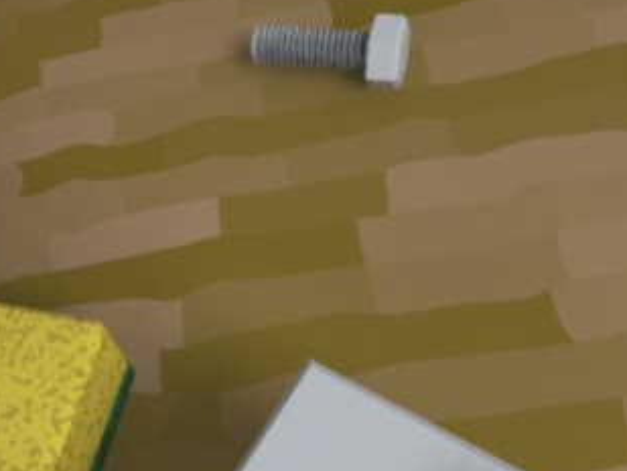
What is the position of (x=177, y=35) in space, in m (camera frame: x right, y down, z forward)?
(-0.046, -0.067, 0.269)

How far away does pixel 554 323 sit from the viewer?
0.20m

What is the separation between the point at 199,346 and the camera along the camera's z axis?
0.20 meters

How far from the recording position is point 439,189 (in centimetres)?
22.4

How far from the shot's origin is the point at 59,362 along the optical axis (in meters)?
0.17

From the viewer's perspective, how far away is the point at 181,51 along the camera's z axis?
10.40 inches

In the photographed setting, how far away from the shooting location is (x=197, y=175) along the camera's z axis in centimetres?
23.5

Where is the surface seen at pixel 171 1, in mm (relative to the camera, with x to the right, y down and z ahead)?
(-50, -82, 278)

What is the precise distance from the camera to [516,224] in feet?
0.71

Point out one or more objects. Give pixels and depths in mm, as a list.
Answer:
- bolt [339,49]: 239 mm

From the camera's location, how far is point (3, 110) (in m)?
0.26
